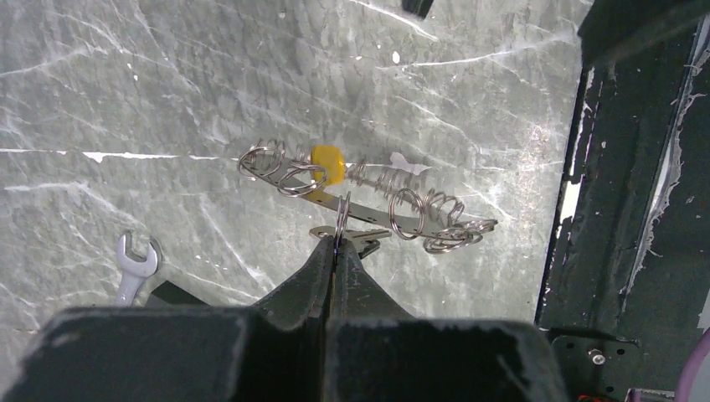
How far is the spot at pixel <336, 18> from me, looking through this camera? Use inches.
10.8 inches
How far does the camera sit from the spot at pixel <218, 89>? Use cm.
30.6 centimetres
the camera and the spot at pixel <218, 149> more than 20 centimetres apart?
Yes
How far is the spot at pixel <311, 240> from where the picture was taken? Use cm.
33.4 centimetres
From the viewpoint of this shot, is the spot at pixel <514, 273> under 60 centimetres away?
Yes
